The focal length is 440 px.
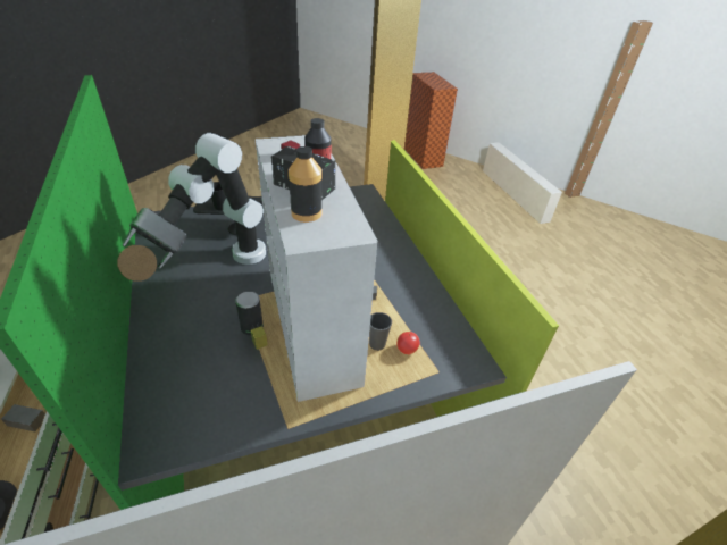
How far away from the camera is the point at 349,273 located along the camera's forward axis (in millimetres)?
905

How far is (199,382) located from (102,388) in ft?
0.793

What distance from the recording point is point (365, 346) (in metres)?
1.077

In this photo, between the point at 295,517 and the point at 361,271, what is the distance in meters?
0.459

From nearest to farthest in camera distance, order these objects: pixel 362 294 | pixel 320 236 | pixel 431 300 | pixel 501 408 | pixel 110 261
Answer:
pixel 501 408
pixel 320 236
pixel 362 294
pixel 110 261
pixel 431 300

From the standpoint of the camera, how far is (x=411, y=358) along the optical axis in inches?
50.03

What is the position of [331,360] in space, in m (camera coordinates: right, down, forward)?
(-0.078, 0.213, 1.073)

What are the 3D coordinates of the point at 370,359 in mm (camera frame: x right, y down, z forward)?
(21, 246, 1260)

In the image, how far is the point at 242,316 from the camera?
49.16 inches

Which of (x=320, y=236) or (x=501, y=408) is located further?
(x=320, y=236)

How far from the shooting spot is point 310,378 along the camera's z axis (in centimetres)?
109.6

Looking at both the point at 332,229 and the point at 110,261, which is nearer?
the point at 332,229

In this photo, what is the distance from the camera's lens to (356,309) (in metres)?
0.981

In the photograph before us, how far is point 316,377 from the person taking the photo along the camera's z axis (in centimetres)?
110.0

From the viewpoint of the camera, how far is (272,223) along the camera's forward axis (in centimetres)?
117.9

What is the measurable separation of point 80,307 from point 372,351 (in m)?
0.728

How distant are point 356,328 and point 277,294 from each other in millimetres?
480

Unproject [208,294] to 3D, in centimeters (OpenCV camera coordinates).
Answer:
(-49.7, 7.1, 142.4)

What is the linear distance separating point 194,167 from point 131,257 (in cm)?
30.6

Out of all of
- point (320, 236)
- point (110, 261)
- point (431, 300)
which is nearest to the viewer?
point (320, 236)

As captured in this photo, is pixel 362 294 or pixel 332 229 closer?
pixel 332 229

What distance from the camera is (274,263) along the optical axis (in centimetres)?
129.5

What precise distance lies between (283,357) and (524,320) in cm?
68.1
